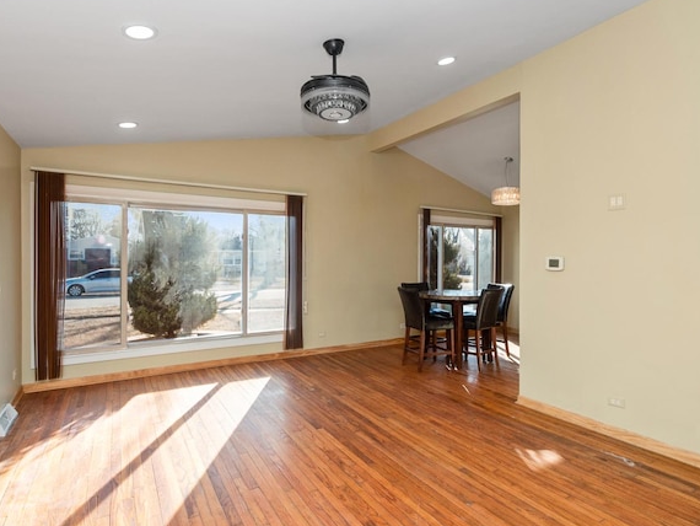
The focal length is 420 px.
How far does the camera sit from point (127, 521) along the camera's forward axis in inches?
88.8

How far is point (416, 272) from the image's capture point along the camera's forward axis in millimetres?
6885

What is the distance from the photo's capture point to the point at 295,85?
11.7ft

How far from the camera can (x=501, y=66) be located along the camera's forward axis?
3903 mm

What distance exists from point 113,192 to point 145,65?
236cm

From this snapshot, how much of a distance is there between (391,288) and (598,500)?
445 centimetres

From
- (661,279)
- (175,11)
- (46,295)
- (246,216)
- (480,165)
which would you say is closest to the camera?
(175,11)

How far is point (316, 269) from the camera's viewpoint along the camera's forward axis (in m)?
5.98

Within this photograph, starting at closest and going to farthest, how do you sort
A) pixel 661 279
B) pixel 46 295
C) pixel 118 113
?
1. pixel 661 279
2. pixel 118 113
3. pixel 46 295

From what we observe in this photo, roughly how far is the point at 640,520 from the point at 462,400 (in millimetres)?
1908

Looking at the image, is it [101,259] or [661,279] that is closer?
[661,279]

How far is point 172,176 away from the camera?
498 centimetres

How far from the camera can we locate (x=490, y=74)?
13.3 feet

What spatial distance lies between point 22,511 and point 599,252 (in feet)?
13.6

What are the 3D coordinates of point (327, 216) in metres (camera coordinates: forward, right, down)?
(6.06, -0.33, -0.66)

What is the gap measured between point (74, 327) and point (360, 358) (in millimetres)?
3376

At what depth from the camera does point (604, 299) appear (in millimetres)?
3271

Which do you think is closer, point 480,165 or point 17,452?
point 17,452

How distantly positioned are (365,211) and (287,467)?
4227mm

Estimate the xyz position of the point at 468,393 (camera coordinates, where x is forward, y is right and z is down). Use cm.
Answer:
(423, 120, 132)

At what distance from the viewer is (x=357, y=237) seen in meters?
6.33

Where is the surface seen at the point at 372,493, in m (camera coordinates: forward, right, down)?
(2.48, 0.13, 1.36)
